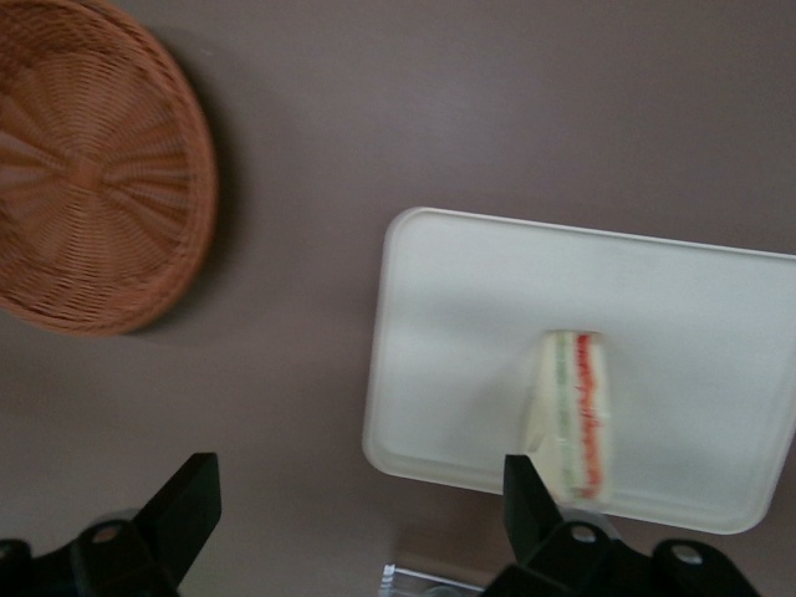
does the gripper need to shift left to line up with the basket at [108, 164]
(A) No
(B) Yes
B
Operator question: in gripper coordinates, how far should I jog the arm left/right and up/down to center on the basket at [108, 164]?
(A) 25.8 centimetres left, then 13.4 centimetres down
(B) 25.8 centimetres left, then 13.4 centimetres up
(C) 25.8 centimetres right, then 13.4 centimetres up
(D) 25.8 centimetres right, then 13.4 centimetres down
B
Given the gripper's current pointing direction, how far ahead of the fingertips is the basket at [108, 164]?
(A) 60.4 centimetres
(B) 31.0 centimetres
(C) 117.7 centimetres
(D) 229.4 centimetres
B
